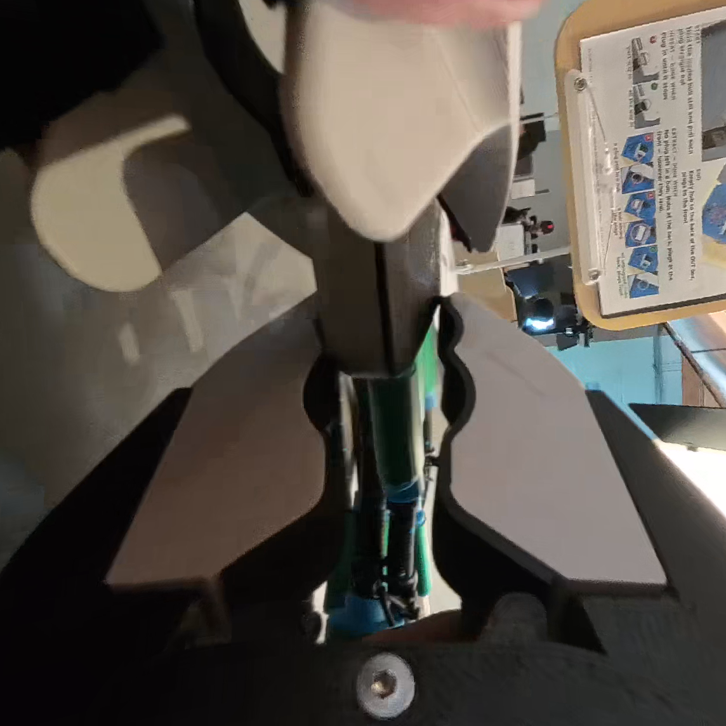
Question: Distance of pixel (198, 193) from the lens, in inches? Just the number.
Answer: 3.7

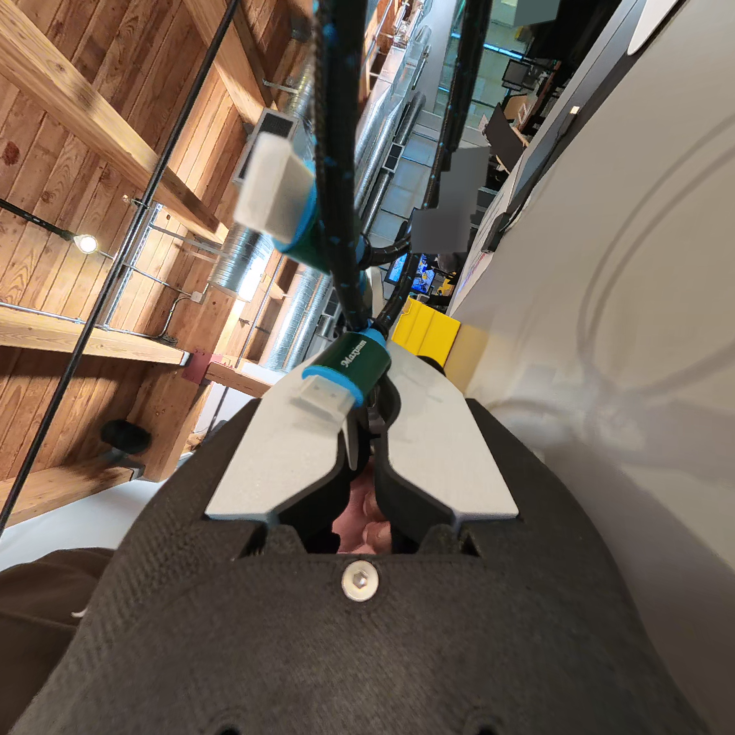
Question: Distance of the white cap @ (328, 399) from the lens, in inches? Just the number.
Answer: 3.5

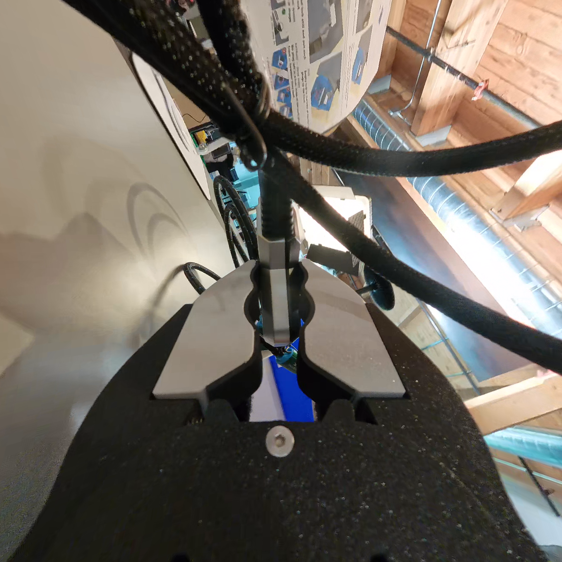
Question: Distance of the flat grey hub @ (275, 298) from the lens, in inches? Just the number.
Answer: 4.6

